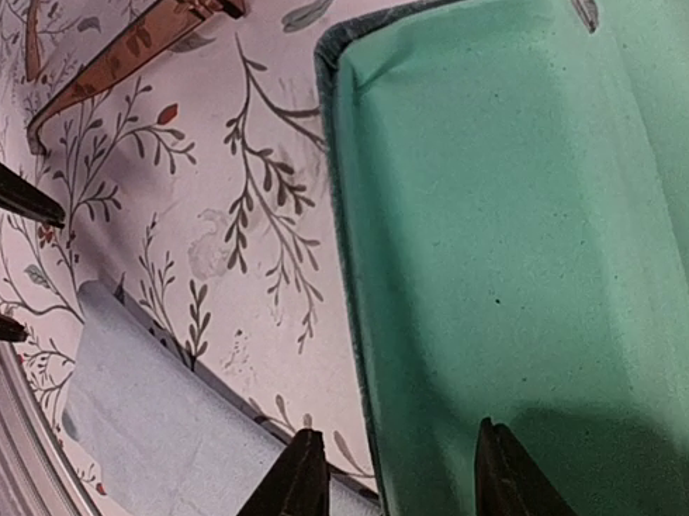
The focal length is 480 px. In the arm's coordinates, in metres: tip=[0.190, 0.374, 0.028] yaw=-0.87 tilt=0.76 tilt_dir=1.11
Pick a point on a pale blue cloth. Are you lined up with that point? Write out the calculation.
Pale blue cloth: pixel (182, 457)
Where the gripper would land if lowered straight down: (415, 437)
Gap right in the picture ≈ -0.085 m
Gap up in the picture ≈ -0.021 m
Picture right, in the arm's axes = (cos(yaw), sin(yaw)) = (cos(-0.87), sin(-0.87)) = (0.645, -0.764)
Picture up, in the arm's axes = (-sin(yaw), cos(yaw)) = (0.764, 0.645)
Move = gap right * picture right + gap up * picture up = -0.085 * (0.645, -0.764) + (-0.021) * (0.764, 0.645) = (-0.071, 0.051) m
Goal = tip + move = (0.190, 0.374) + (-0.071, 0.051) = (0.119, 0.425) m
Distance to move = sqrt((-0.071)^2 + 0.051^2) = 0.087 m
Lined up (within 0.02 m)? 0.087 >= 0.02, so no
